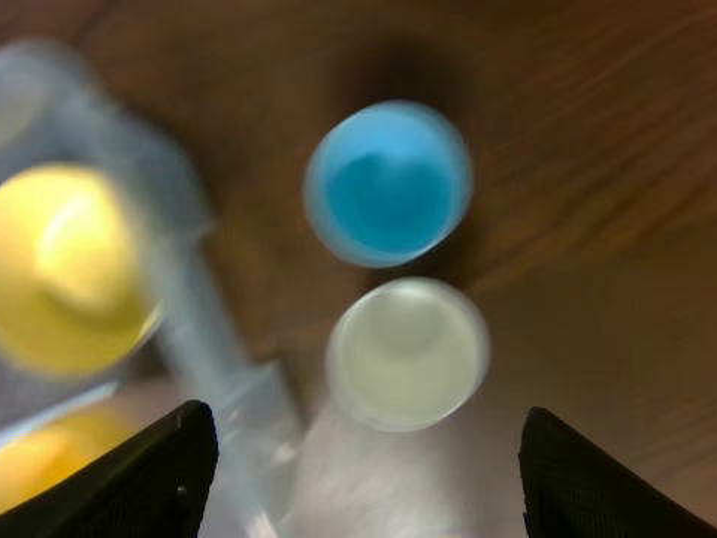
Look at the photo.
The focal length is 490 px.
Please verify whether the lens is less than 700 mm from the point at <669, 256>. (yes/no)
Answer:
yes
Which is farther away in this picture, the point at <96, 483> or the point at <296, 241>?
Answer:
the point at <296, 241>
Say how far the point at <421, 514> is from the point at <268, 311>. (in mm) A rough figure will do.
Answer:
182 mm
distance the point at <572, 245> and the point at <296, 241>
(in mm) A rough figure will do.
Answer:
184 mm
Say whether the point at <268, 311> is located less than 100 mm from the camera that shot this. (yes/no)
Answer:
no
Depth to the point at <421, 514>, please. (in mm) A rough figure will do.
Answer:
346 mm
